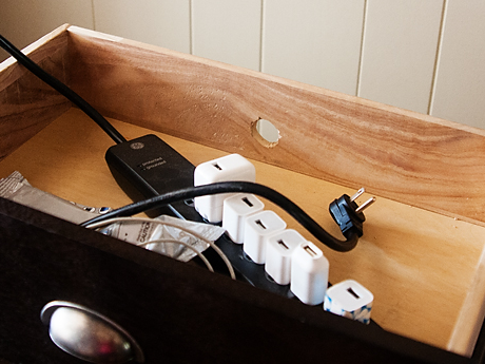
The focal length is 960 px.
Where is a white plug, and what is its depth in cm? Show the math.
Position in the image: (220, 174)
Opposite edges: (199, 213), (239, 155)
Size in the image = √((239 − 199)² + (213 − 155)²) = 70 px
Real size ≈ 5.3 cm
Distance = focal length × real size ÷ size in the image = 960 × 5.3 ÷ 70 = 72.7 cm
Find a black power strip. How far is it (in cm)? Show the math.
Position in the image: (170, 176)
Opposite edges: (117, 145), (292, 297)
Size in the image = √((292 − 117)² + (297 − 145)²) = 232 px
Real size ≈ 18.8 cm
Distance = focal length × real size ÷ size in the image = 960 × 18.8 ÷ 232 = 77.8 cm
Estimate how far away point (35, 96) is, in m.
0.848
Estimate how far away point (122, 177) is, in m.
0.793
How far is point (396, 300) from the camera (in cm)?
68.6
